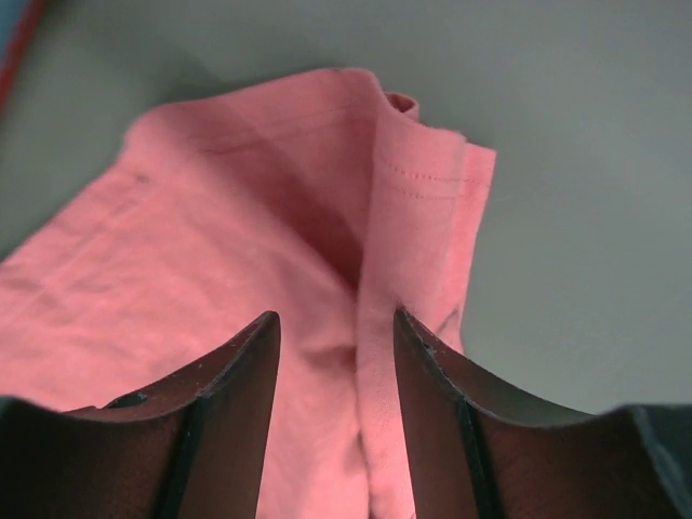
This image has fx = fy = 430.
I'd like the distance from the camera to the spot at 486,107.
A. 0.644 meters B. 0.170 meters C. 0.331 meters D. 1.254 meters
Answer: B.
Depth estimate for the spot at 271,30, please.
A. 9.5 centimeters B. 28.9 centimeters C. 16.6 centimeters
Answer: C.
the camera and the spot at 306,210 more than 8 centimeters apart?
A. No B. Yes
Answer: B.
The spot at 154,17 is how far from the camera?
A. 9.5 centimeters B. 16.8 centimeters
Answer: B.
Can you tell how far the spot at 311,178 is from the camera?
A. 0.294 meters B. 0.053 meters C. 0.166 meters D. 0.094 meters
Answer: C.
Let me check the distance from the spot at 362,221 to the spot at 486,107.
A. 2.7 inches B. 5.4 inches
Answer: A.
